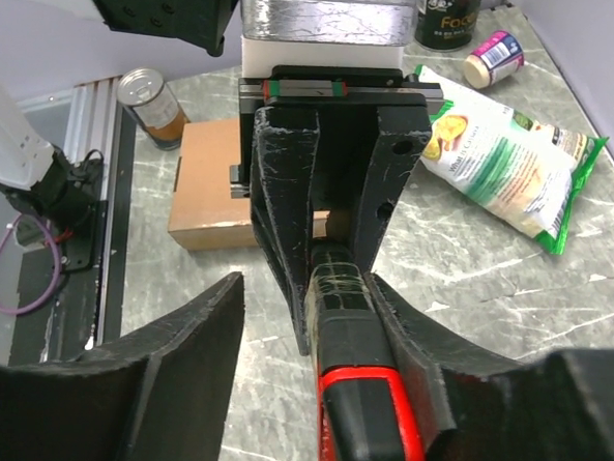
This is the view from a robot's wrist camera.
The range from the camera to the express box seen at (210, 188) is 55.7 cm.
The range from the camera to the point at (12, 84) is 76.9 cm.
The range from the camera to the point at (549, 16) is 63.9 cm.
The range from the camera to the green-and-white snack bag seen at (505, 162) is 47.7 cm.
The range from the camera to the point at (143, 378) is 6.4 cm.
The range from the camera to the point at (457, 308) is 49.6 cm.
